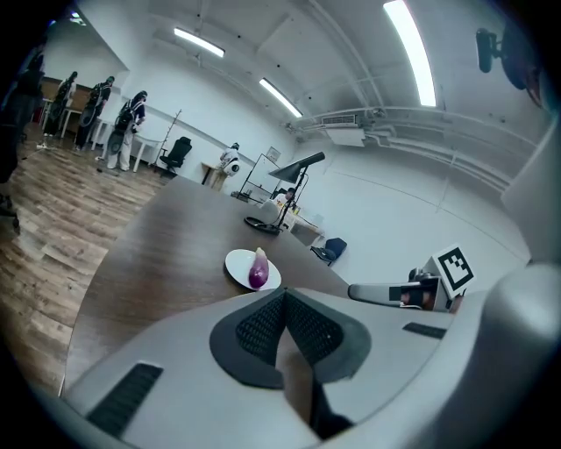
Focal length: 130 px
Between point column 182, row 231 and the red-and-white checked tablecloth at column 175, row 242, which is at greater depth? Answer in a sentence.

There isn't a red-and-white checked tablecloth in this view.

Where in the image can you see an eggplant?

column 259, row 271

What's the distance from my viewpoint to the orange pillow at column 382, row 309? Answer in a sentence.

I can't see the orange pillow here.

